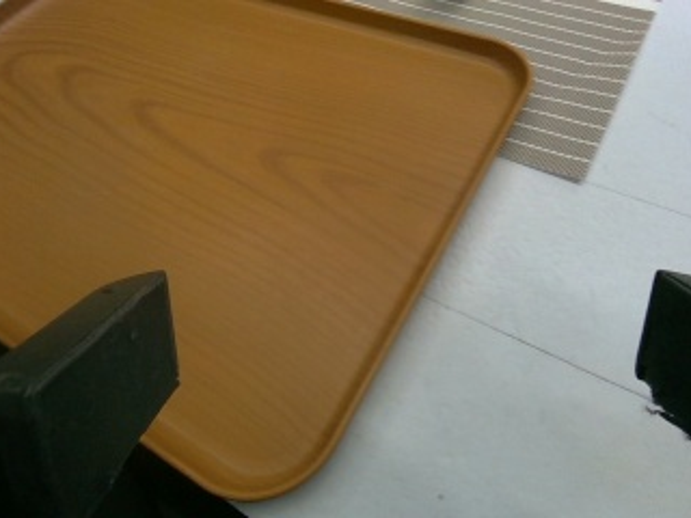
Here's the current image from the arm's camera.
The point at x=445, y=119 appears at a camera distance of 251 mm.
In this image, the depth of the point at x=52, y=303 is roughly 223 mm.
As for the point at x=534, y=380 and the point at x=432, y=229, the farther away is the point at x=432, y=229.
